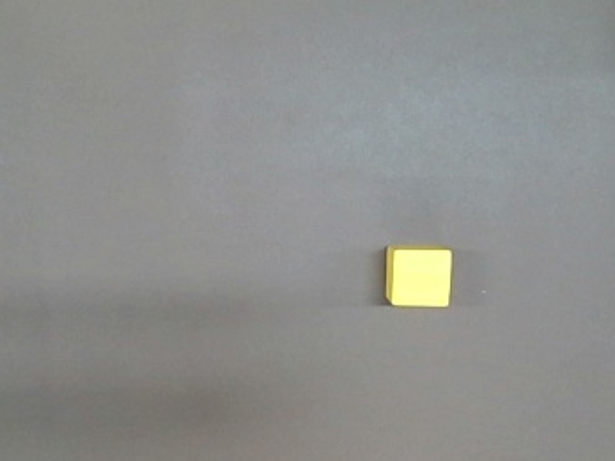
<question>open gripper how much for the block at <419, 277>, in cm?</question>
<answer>approximately 5.8cm</answer>
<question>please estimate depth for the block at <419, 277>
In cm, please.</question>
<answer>approximately 59.6cm</answer>
